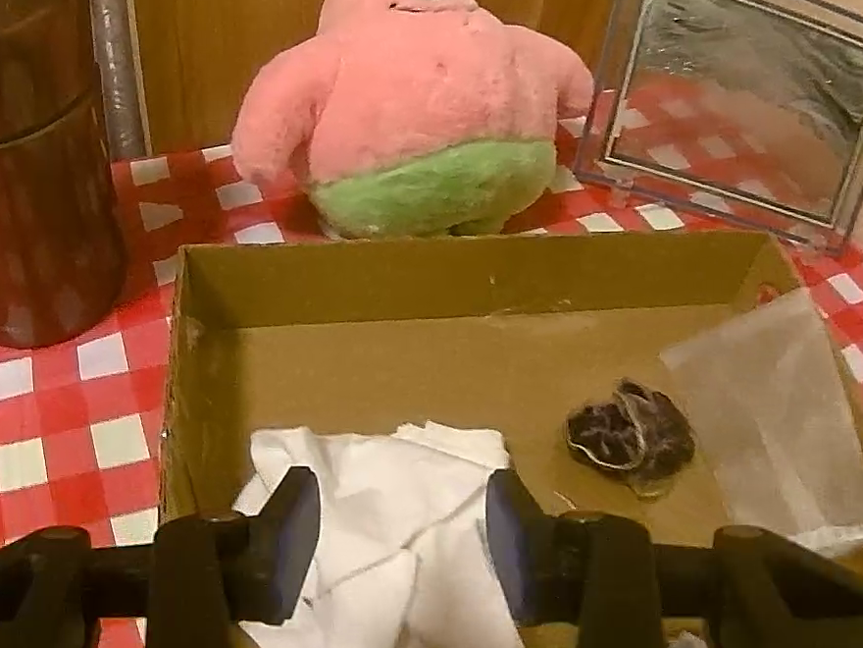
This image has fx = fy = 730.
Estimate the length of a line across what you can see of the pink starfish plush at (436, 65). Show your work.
Actual span ≈ 15.9 cm
Edge pixels: (323, 4), (556, 131)
Span in pixels = √((556 − 323)² + (131 − 4)²) = 265 px
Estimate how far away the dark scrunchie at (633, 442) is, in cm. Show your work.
Actual span ≈ 4.8 cm
Edge pixels: (610, 476), (655, 390)
Span in pixels = √((655 − 610)² + (476 − 390)²) = 97 px
Depth = focal length × actual span / span in pixels = 730 × 4.8 / 97 = 36.1 cm
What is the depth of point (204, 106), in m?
0.49
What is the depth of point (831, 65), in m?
0.43
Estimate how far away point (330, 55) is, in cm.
37.9
